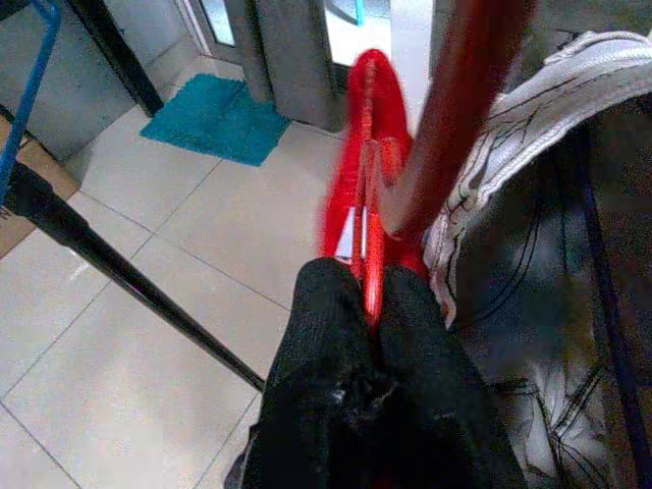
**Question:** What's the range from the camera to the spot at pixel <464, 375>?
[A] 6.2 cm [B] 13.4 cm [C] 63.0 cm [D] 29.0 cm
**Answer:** A

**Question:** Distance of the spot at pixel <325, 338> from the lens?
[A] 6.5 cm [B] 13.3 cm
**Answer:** A

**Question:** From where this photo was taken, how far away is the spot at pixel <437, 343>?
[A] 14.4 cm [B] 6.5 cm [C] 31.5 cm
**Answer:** B

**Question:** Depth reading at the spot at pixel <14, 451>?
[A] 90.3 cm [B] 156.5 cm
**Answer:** A

